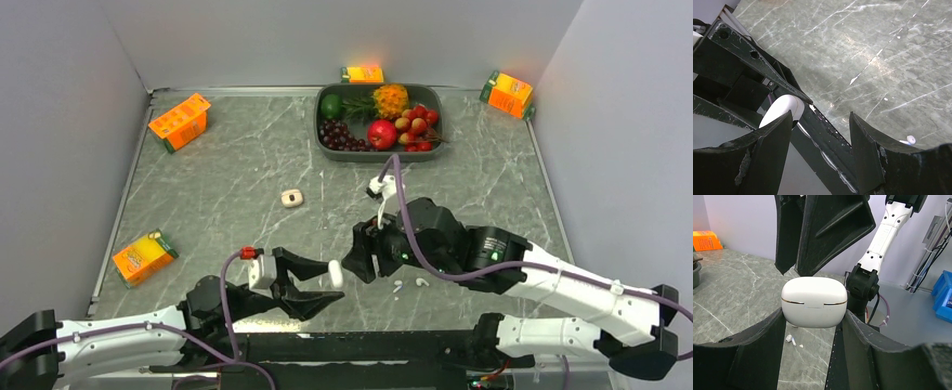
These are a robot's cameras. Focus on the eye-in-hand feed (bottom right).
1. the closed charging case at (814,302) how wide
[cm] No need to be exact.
Maybe 5 centimeters.
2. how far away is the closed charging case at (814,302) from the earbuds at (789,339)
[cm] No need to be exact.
Estimated: 29 centimeters.
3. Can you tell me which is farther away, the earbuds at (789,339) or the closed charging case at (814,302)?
It would be the earbuds.
